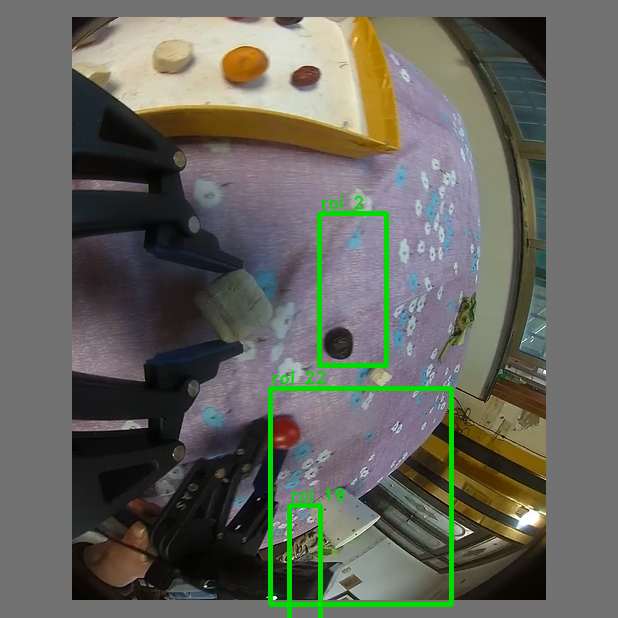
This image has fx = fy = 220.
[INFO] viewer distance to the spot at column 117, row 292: 0.10m.
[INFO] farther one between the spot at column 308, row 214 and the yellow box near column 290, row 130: The spot at column 308, row 214.
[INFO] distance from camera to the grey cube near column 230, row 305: 0.10m.
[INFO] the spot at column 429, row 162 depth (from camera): 0.22m.
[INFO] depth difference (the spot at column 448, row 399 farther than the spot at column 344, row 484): 0.19m.
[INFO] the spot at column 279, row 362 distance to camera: 0.17m.
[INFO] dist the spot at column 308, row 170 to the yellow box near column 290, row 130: 0.04m.
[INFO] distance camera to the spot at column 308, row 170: 0.14m.
